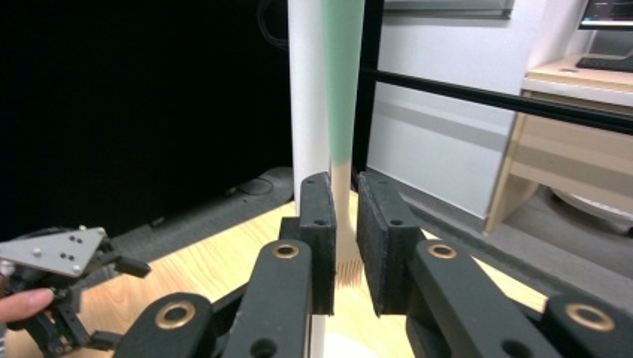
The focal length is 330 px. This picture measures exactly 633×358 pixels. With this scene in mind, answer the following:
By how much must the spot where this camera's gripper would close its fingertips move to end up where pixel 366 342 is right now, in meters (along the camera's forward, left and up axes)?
(0.289, -0.054, -0.197)

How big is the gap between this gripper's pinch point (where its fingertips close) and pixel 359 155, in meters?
1.555

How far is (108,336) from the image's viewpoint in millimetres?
338

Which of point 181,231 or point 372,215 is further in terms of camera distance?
point 181,231

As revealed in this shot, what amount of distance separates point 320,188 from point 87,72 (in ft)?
4.639

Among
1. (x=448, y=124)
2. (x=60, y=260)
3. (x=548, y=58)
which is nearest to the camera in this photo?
(x=60, y=260)

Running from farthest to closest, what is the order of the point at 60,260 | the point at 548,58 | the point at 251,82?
the point at 251,82, the point at 548,58, the point at 60,260

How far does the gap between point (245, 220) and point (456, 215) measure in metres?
1.054

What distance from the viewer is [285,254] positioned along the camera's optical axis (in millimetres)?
69

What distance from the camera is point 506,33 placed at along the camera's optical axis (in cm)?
117.1

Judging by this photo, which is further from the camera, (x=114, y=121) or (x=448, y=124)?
(x=448, y=124)

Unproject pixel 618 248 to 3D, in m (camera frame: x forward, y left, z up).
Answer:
(1.409, -1.323, -0.305)

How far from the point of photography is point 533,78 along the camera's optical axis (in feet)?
3.807

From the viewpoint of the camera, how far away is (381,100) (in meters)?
1.756

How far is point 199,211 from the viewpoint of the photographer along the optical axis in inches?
68.05

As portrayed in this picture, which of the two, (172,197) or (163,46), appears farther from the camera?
(172,197)

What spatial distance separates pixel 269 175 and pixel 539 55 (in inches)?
58.03

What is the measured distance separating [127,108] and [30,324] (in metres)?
1.180

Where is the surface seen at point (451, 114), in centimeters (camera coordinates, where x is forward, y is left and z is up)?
(146.0, -61.2, 29.1)

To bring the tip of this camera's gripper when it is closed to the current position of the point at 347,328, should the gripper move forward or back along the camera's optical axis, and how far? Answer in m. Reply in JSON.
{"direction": "forward", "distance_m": 0.307}

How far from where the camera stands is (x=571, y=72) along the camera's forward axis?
1133mm

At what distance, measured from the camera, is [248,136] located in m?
1.750

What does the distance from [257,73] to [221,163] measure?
497 mm

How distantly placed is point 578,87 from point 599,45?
0.754 metres

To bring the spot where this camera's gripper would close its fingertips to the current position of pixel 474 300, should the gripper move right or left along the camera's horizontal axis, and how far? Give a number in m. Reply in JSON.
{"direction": "right", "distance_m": 0.018}

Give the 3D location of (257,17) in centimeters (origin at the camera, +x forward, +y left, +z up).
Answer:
(139.0, 25.1, 69.6)

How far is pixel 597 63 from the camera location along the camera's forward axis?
1.190m
